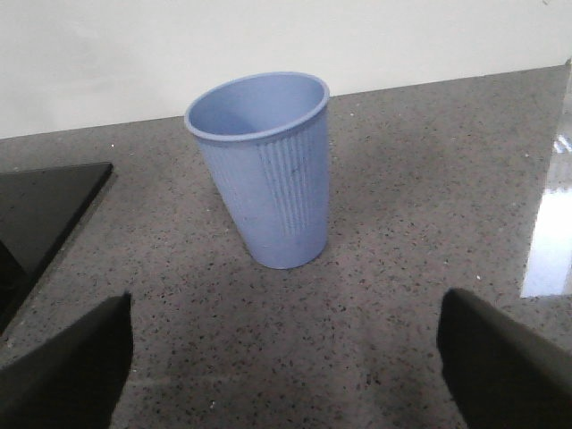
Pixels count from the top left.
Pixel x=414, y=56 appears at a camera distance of 46.1 cm.
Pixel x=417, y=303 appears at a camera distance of 24.9 cm.
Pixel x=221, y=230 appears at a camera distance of 33.2 cm.
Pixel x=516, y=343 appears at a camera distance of 8.5 cm.
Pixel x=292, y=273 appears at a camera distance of 28.2 cm.
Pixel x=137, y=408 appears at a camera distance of 22.6 cm.
